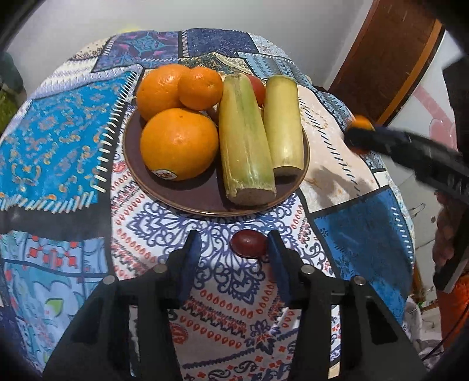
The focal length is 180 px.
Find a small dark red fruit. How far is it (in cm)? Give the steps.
Location: (248, 243)
Edges: (248, 229), (248, 258)
Apparent span = 258 - 229 = 29 px
Real span: about 2.0 cm
Depth = focal length * real span / apparent span = 180 * 2.0 / 29 = 12.4 cm
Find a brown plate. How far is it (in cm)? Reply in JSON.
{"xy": [201, 195], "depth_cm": 14.0}
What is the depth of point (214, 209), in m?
0.129
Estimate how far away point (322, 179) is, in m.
0.184
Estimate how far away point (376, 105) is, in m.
1.213
